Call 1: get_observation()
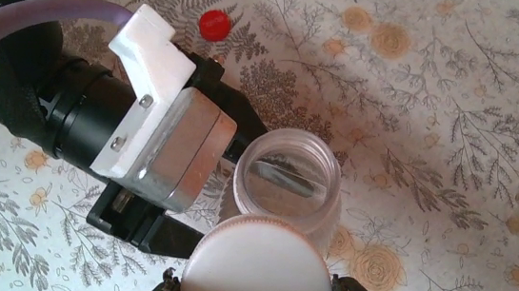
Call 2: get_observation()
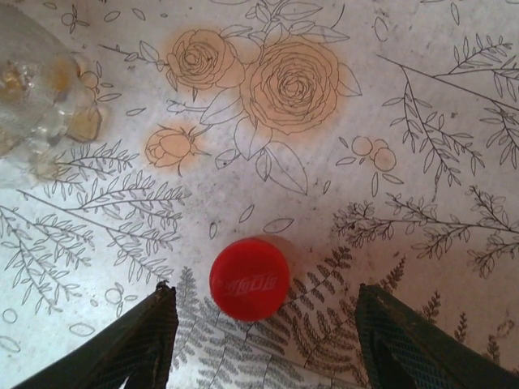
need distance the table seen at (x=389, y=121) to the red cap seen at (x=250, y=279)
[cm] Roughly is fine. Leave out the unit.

8

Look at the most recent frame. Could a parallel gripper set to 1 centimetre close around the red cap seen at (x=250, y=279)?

No.

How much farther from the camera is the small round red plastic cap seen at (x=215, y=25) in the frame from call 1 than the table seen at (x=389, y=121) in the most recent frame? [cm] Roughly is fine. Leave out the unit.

23

